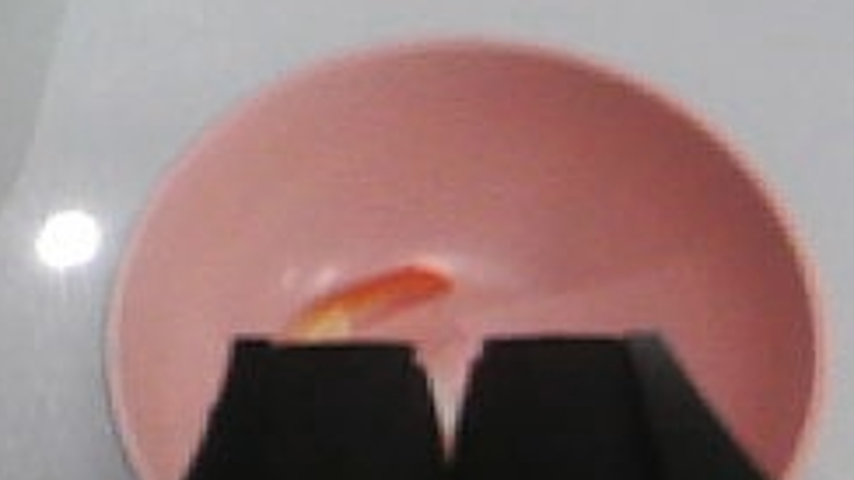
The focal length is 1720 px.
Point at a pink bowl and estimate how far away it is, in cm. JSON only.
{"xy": [523, 180], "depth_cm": 38.0}
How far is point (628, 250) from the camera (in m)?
0.372
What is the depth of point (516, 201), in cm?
38.3
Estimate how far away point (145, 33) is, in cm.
44.5
